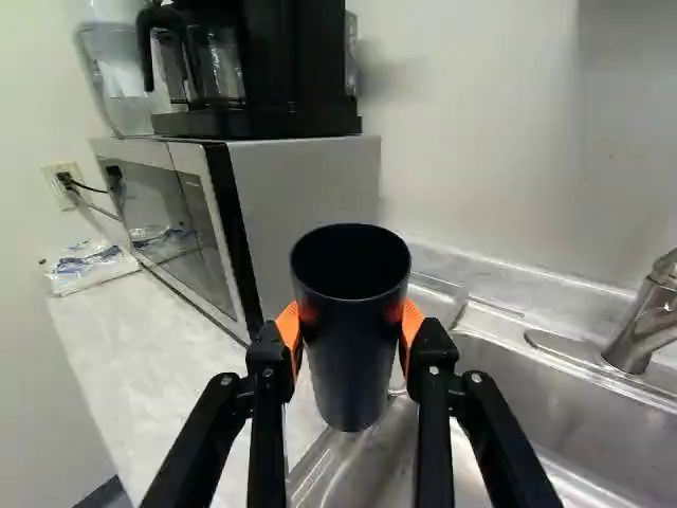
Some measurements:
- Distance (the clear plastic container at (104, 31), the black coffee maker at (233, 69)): 23.4 cm
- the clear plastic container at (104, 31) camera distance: 40.1 cm
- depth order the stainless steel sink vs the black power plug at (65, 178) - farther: the black power plug
